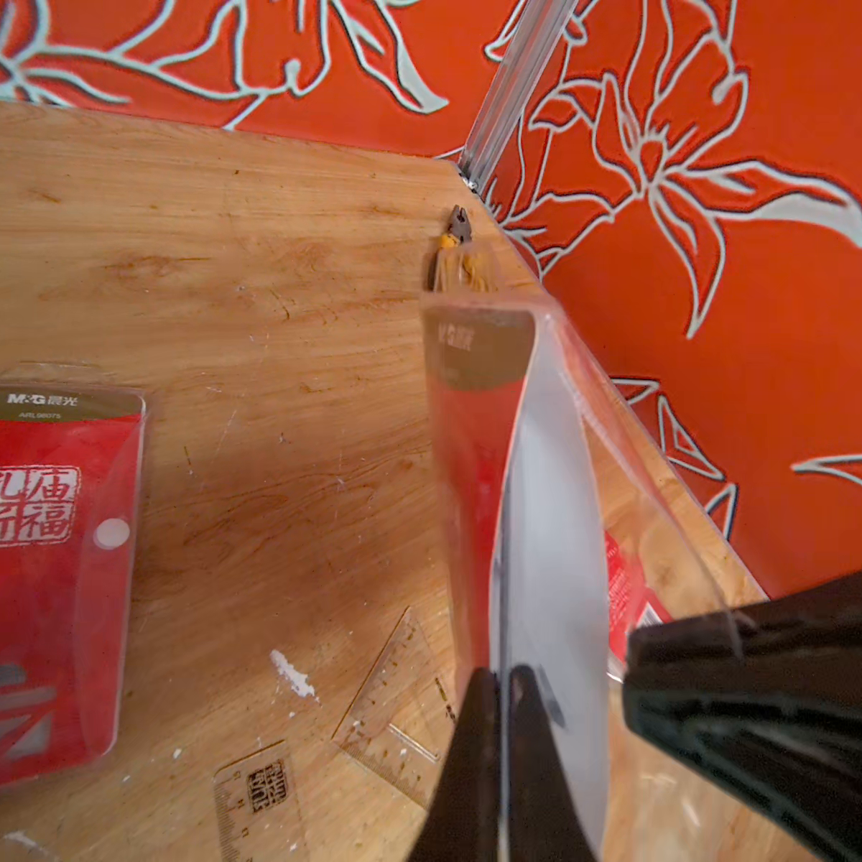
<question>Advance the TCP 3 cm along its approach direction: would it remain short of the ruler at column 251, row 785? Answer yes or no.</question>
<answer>yes</answer>
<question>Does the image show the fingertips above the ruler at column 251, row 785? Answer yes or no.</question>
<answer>Yes.</answer>
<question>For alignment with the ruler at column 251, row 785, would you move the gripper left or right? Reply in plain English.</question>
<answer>The ruler at column 251, row 785 is positioned to the gripper's left.</answer>
